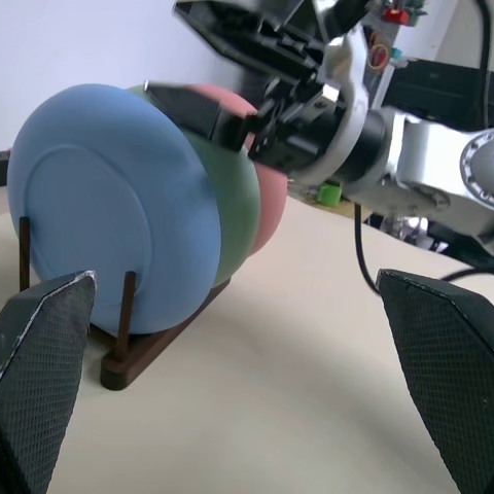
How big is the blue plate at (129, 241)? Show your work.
Real size ≈ 16.9 cm
Endpoints: (62, 91), (168, 328)
Apparent size = √((168 - 62)² + (328 - 91)²) = 260 px
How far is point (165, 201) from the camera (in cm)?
23.5
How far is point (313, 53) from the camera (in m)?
0.212
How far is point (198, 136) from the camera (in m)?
0.253
